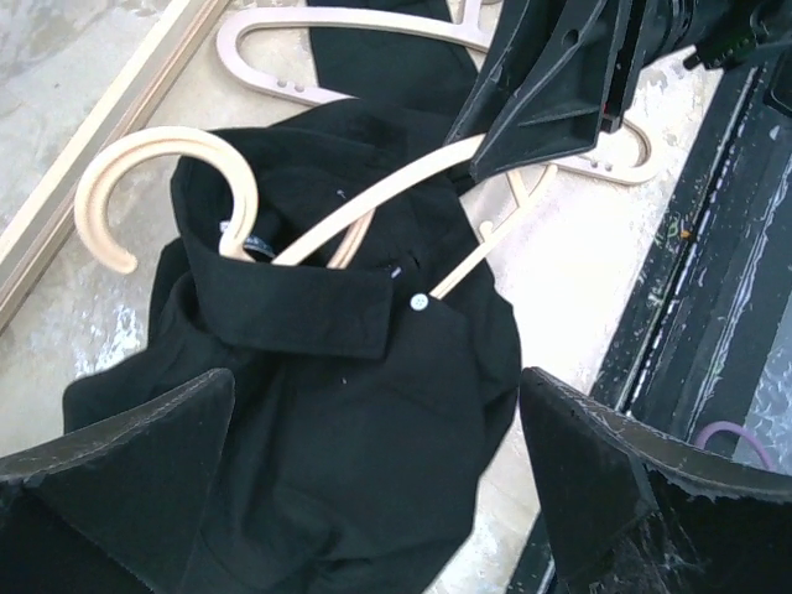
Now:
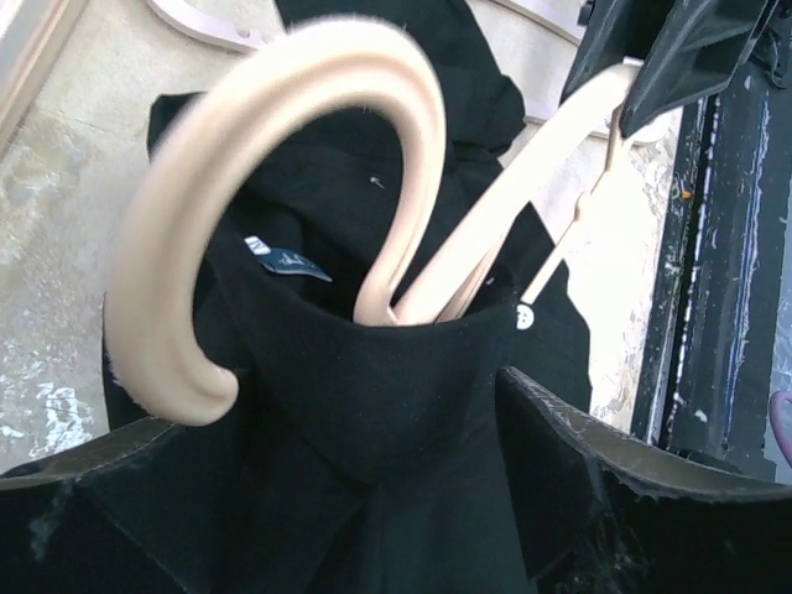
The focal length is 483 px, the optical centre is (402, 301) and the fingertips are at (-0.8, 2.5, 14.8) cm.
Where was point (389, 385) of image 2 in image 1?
[238, 287]
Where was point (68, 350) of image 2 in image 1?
[136, 286]
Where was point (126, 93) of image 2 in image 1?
[200, 122]
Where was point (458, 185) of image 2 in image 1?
[407, 200]
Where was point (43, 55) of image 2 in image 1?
[153, 97]
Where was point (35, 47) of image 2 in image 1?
[148, 94]
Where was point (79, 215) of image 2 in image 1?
[158, 200]
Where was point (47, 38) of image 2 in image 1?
[156, 87]
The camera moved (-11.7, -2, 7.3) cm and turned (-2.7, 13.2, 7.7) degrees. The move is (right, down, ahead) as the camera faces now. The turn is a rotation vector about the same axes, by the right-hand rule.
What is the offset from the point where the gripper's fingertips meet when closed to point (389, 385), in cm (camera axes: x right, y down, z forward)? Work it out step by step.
Match in image 1: (238, 287)
Lens distortion: small
Without the rotation = (238, 287) rotated by (2.7, -13.2, -7.7) degrees = (99, 294)
Shift in x = 99 - 389 = -290 px
Pixels from centre = 99 - 402 = -303 px
Depth = (focal length · move right - pixels from centre · move ahead) / shift = (483 · (-11.7) - (-303) · 7.3) / (-290) = (-5651.1 - (-2211.9)) / (-290) = -3439.2 / (-290) = 11.9 cm
Right of the camera = (x - centre x) · depth / focal length = (389 - 402) · 11.9 / 483 = -0.3 cm
Down from the camera = (y - centre y) · depth / focal length = (385 - 301) · 11.9 / 483 = 2.1 cm
From the fingertips = (right, down, depth) - fingertips = (-0.3, 2.1, 11.9) - (-0.8, 2.5, 14.8) = (0.5, -0.4, -2.9) cm
Between the fingers? no
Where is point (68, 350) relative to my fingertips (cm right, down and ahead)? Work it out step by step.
Match in image 1: (136, 286)
Lens distortion: small
Without the rotation = (136, 286) rotated by (2.7, -13.2, -7.7) degrees = (-35, 309)
Shift in x = -35 - 68 = -103 px
Pixels from centre = -35 - 402 = -437 px
Depth = (focal length · move right - pixels from centre · move ahead) / shift = (483 · (-11.7) - (-437) · 7.3) / (-103) = (-5651.1 - (-3190.1)) / (-103) = -2461 / (-103) = 23.9 cm
Right of the camera ≈ -16.7 cm
Down from the camera ≈ 2.5 cm
From the fingertips = (right, down, depth) - fingertips = (-16.7, 2.5, 23.9) - (-0.8, 2.5, 14.8) = (-15.9, 0.0, 9.1) cm
Between the fingers? no
